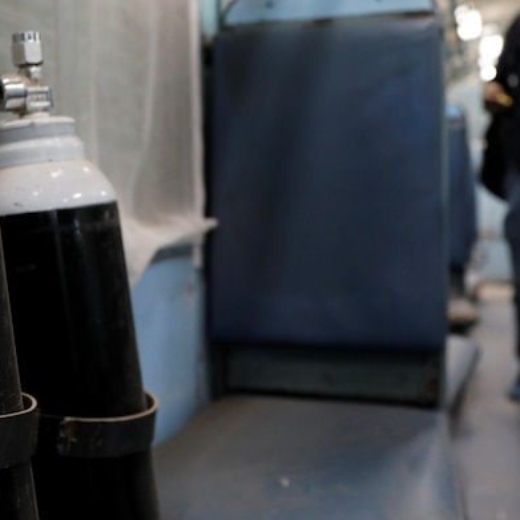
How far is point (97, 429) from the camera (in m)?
0.649
